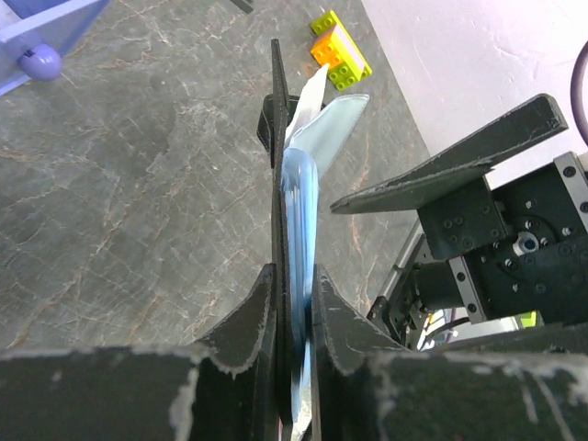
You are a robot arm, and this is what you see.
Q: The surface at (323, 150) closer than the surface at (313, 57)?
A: Yep.
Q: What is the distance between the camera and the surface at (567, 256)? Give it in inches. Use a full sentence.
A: The camera sees the surface at (567, 256) at a depth of 7.7 in.
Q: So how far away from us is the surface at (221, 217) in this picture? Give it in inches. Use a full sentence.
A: The depth at the surface at (221, 217) is 12.6 in.
